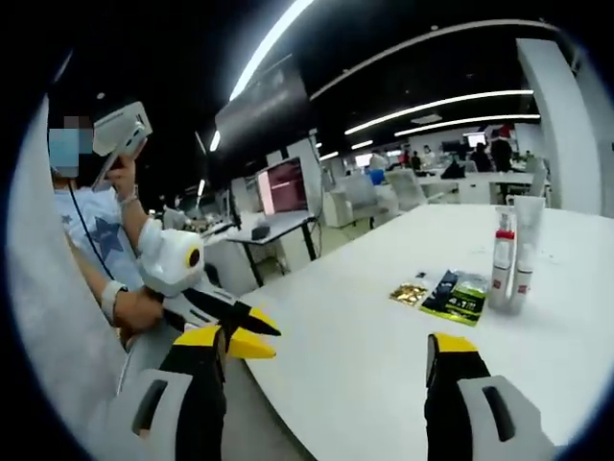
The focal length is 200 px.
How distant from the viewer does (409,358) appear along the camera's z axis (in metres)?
0.23

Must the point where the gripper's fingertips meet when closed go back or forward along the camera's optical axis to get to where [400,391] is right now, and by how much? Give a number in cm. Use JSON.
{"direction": "forward", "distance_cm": 5.7}

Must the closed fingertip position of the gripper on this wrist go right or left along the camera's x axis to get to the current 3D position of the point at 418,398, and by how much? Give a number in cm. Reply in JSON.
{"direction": "right", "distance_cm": 10.5}

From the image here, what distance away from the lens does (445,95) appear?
9.764ft

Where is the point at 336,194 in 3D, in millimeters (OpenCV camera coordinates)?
(278, -797, 3442)

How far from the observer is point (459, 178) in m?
2.05

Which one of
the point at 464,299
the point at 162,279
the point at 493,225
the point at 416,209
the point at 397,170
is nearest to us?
the point at 162,279

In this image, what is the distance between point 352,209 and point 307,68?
7.450ft

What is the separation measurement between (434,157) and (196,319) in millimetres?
5529

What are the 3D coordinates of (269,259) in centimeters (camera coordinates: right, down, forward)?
(-67.8, 25.5, 262.9)

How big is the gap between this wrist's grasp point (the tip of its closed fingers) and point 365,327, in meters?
0.23

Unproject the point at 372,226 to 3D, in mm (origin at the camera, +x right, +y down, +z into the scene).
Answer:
(741, -203, 2794)

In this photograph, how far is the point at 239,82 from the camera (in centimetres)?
171.1

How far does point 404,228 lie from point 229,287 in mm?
1602

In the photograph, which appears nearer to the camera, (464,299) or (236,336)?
(236,336)

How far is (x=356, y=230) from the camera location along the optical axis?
3487 mm

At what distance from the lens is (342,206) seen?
3.50 meters

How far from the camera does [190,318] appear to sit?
17.0 cm

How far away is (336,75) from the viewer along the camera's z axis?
8.049 ft

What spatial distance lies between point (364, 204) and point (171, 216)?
2494 millimetres

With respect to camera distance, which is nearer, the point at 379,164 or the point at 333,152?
the point at 379,164

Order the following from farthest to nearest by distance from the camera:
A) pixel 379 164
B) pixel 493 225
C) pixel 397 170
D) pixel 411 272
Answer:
pixel 379 164
pixel 397 170
pixel 493 225
pixel 411 272

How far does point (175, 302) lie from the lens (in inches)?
6.78

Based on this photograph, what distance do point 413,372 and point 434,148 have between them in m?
5.84

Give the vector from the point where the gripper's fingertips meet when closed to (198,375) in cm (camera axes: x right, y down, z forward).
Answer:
(-6.0, -0.1, -7.1)

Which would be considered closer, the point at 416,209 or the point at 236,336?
the point at 236,336

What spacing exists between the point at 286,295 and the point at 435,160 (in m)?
5.25
